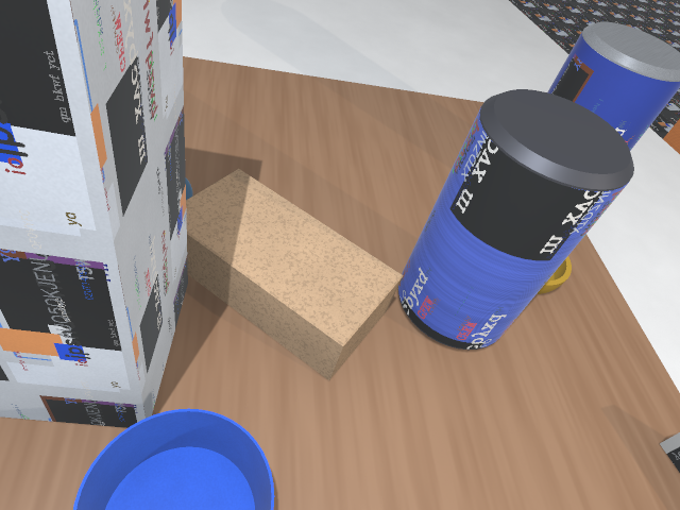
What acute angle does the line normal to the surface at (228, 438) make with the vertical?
83°
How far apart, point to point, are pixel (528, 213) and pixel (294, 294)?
0.11m
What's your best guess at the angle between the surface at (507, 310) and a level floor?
90°
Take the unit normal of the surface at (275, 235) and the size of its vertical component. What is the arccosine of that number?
0°
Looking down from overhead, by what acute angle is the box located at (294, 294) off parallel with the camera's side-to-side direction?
35°
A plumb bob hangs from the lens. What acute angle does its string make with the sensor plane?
46°
